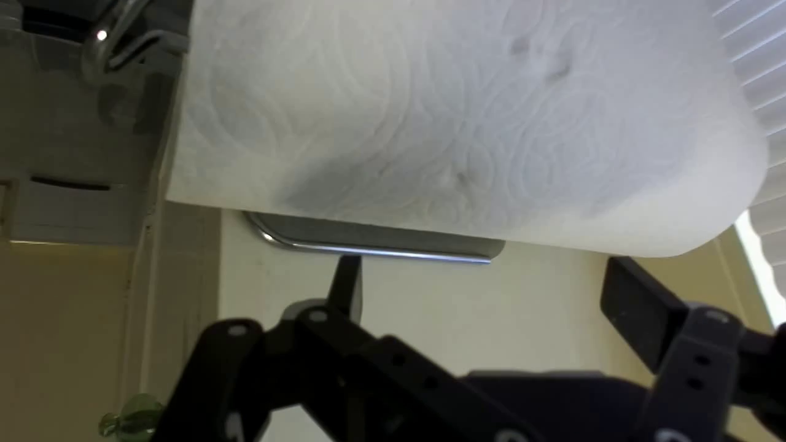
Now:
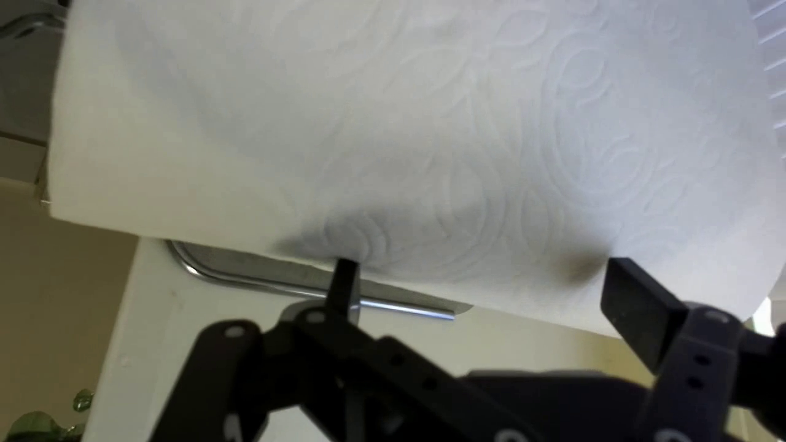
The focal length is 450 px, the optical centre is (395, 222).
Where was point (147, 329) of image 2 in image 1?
[246, 295]
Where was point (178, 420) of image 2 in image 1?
on the gripper
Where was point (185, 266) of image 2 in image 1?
[265, 236]
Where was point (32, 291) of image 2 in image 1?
[13, 334]
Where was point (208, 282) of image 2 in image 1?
[287, 249]
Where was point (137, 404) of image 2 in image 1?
hidden
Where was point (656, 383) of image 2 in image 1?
on the gripper
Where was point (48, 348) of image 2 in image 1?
[40, 390]
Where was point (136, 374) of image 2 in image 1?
hidden
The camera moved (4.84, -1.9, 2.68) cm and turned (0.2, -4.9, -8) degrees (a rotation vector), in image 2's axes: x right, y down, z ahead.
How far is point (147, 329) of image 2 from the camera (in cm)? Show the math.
Same point in image 1: (246, 295)
Lens distortion: small
Corrected for the turn = (246, 295) rotated by (-0.2, 4.9, 8) degrees = (279, 276)
Shift in x = 279 − 147 = 132 px
Pixels from centre = 279 − 395 = -116 px
Depth = (focal length × move right − pixels from centre × move ahead) ÷ shift = (450 × 4.84 − (-116) × 2.68) ÷ 132 = (2178 − (-310.88)) ÷ 132 = 2488.88 ÷ 132 = 18.9 cm
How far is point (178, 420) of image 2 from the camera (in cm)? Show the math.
Same point in image 1: it moves with the camera, so can't triangulate
Estimated depth ≈ 8.1 cm
